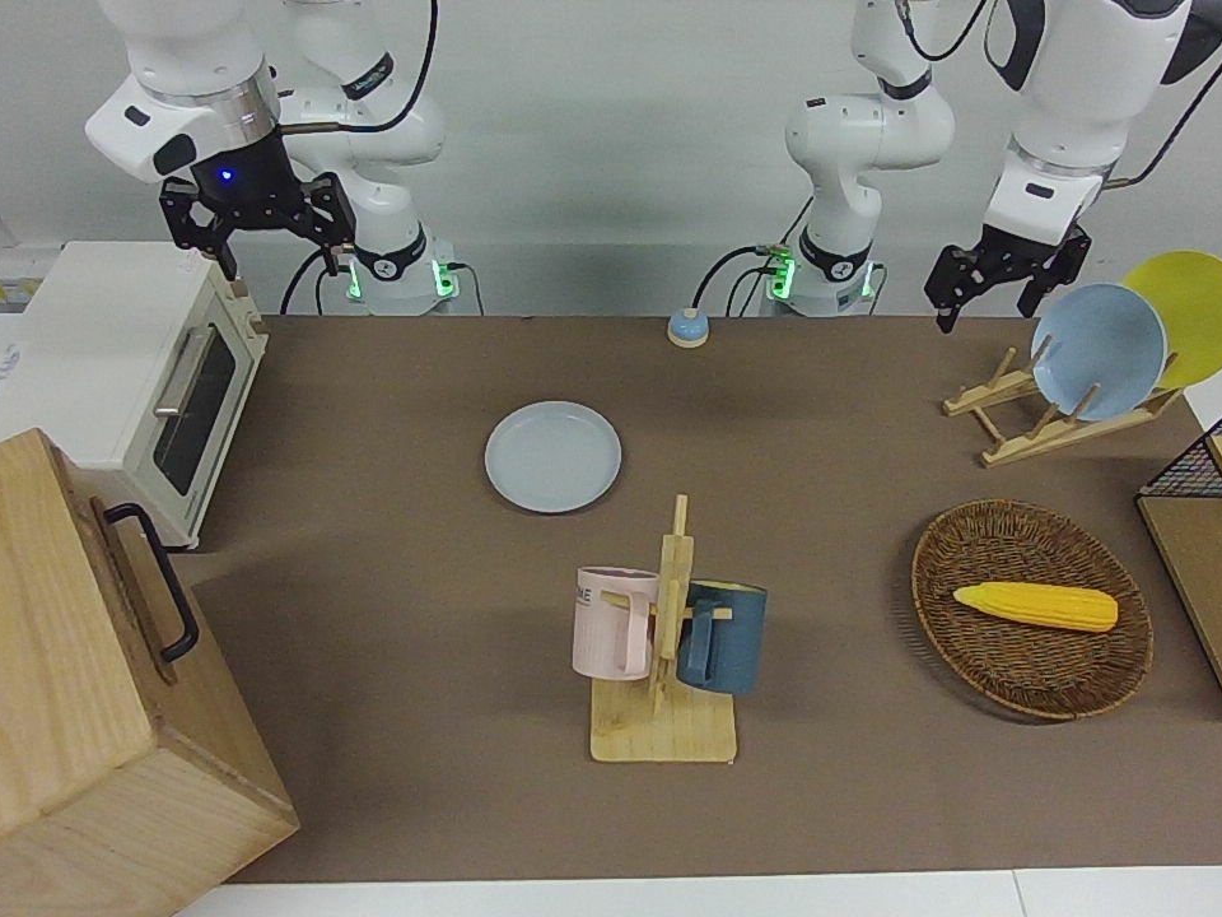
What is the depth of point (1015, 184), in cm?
64.9
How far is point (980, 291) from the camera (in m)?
0.77
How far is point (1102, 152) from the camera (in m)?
0.62
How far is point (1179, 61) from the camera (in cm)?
64.0
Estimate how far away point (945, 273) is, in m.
0.76
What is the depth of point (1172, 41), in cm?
55.6
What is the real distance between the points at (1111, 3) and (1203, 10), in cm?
13.5
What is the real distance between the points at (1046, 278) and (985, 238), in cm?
9.1
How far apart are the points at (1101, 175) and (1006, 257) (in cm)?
11.7
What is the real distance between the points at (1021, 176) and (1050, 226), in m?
0.05
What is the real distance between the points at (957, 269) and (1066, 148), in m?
0.14
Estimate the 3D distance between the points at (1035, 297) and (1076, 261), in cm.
5.1
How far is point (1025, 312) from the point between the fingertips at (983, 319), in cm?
4.3
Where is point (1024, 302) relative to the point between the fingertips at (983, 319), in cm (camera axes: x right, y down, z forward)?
4.1, -1.7, -0.4
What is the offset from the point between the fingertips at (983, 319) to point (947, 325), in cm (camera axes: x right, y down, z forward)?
-4.7, 1.0, -2.1
